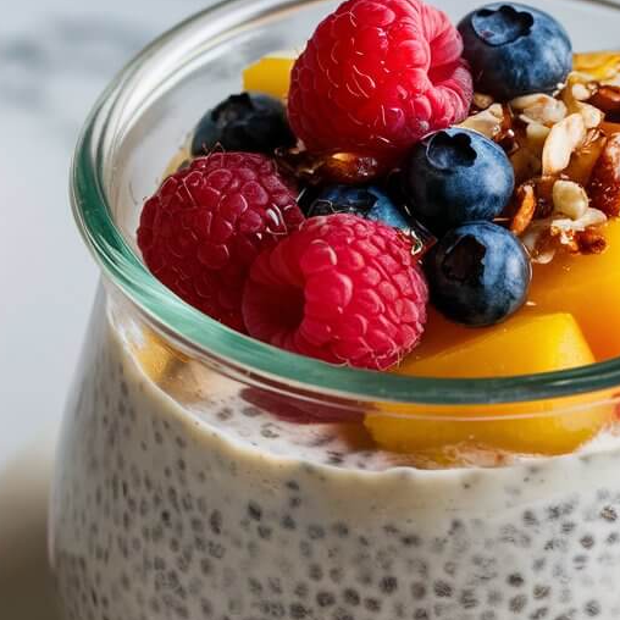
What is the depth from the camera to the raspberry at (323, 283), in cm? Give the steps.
Edge pixels: (242, 295), (428, 295)
Real span across the view: about 2.3 cm
Span in the image = 428 - 242 = 186 px
Focal length: about 4220 px
Distance = focal length * real span / span in the image = 4220 * 2.3 / 186 = 52.2 cm
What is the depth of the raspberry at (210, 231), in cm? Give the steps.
Edge pixels: (262, 156), (184, 302)
Real span across the view: about 2.1 cm
Span in the image = sqrt((262 - 184)^2 + (302 - 156)^2) = 166 px
Distance = focal length * real span / span in the image = 4220 * 2.1 / 166 = 53.4 cm
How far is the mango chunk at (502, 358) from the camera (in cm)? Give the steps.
Edge pixels: (364, 421), (612, 413)
Real span across the view: about 3.0 cm
Span in the image = sqrt((612 - 364)^2 + (421 - 413)^2) = 248 px
Distance = focal length * real span / span in the image = 4220 * 3.0 / 248 = 51.0 cm
